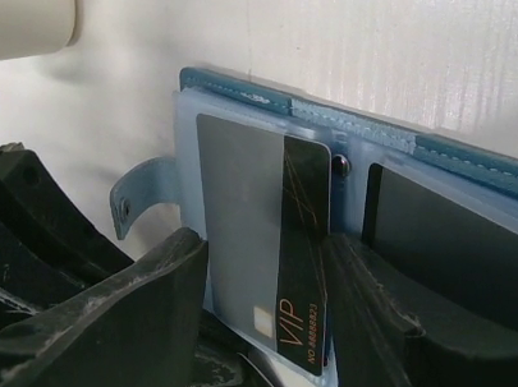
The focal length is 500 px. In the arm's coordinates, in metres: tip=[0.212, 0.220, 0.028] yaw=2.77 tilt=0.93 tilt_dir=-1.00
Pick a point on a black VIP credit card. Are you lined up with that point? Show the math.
Black VIP credit card: pixel (303, 258)
Spot straight below the gripper: (286, 231)
Gap right in the image ≈ 0.007 m
Gap up in the image ≈ -0.008 m
Image right, in the arm's axes = (cos(yaw), sin(yaw)) = (cos(2.77), sin(2.77)) = (-0.932, 0.363)
Image up, in the arm's axes = (-sin(yaw), cos(yaw)) = (-0.363, -0.932)
Move = gap right × image right + gap up × image up = 0.007 × (-0.932, 0.363) + (-0.008) × (-0.363, -0.932) = (-0.004, 0.010) m
Target = tip + move = (0.212, 0.220) + (-0.004, 0.010) = (0.208, 0.230) m
Length of the move = √((-0.004)² + 0.010²) = 0.011 m
Lined up (within 0.02 m)? 0.011 < 0.02, so yes
